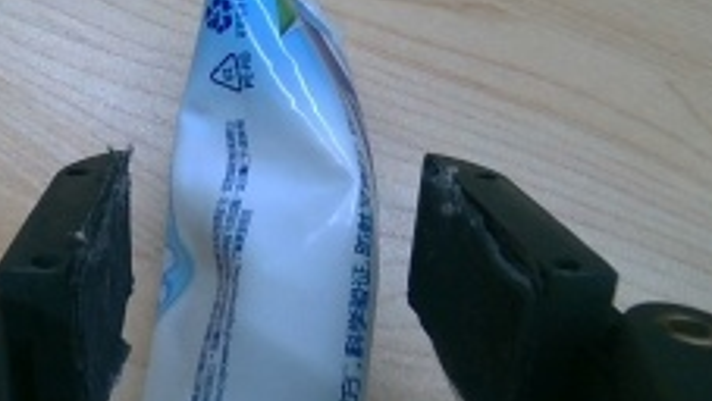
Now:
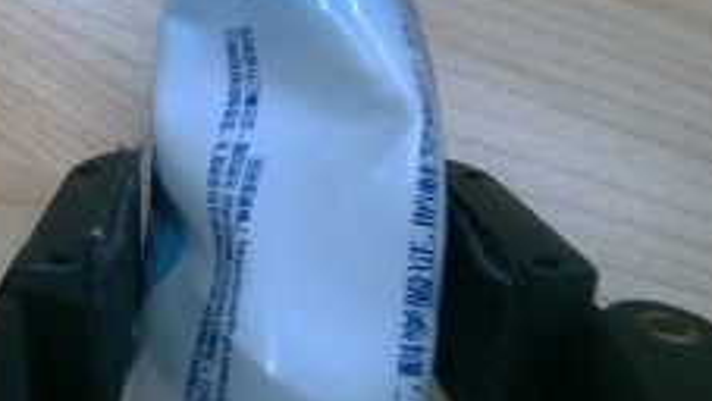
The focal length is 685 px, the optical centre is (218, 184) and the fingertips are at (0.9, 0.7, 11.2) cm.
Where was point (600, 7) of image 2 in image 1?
[504, 111]
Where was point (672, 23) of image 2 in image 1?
[557, 123]
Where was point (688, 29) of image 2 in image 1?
[569, 128]
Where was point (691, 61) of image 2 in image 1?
[572, 151]
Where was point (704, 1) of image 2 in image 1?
[580, 107]
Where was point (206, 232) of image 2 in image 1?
[211, 262]
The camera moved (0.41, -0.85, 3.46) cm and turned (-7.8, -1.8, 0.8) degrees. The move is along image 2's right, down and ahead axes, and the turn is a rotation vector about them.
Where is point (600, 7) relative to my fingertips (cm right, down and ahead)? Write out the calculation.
Match in image 1: (504, 111)
Lens distortion: small
With the camera's turn undone = (504, 111) rotated by (7.8, 1.8, -0.8) degrees = (535, 9)
Disparity in x = 535 - 600 = -65 px
Pixels from centre = 535 - 218 = 317 px
Depth = (focal length × move right - pixels from centre × move ahead) / disparity = (685 × 0.41 - 317 × 3.46) / (-65) = (280.85 - 1096.82) / (-65) = -815.97 / (-65) = 12.6 cm
Right of the camera = (x - centre x) × depth / focal length = (600 - 218) × 12.6 / 685 = 7.0 cm
Down from the camera = (y - centre y) × depth / focal length = (7 - 184) × 12.6 / 685 = -3.3 cm
Offset = (right, down, depth) - fingertips = (7.0, -3.3, 12.6) - (0.9, 0.7, 11.2) = (6.1, -4.0, 1.4) cm
If I closed now, would that point be between the fingertips? no
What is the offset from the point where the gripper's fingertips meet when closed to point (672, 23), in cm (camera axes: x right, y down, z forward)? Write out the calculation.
Match in image 1: (557, 123)
Lens distortion: small
With the camera's turn undone = (557, 123) rotated by (7.8, 1.8, -0.8) degrees = (591, 20)
Disparity in x = 591 - 672 = -81 px
Pixels from centre = 591 - 218 = 373 px
Depth = (focal length × move right - pixels from centre × move ahead) / disparity = (685 × 0.41 - 373 × 3.46) / (-81) = (280.85 - 1290.58) / (-81) = -1009.73 / (-81) = 12.5 cm
Right of the camera = (x - centre x) × depth / focal length = (672 - 218) × 12.5 / 685 = 8.3 cm
Down from the camera = (y - centre y) × depth / focal length = (23 - 184) × 12.5 / 685 = -2.9 cm
Offset = (right, down, depth) - fingertips = (8.3, -2.9, 12.5) - (0.9, 0.7, 11.2) = (7.4, -3.6, 1.3) cm
If I closed now, would that point be between the fingertips? no
